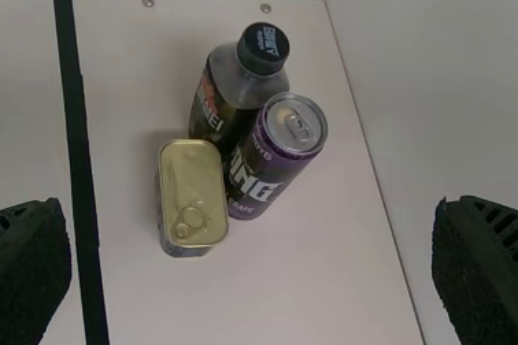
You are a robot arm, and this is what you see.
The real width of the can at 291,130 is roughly 2 in.
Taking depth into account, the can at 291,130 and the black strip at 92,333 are 9 in apart.
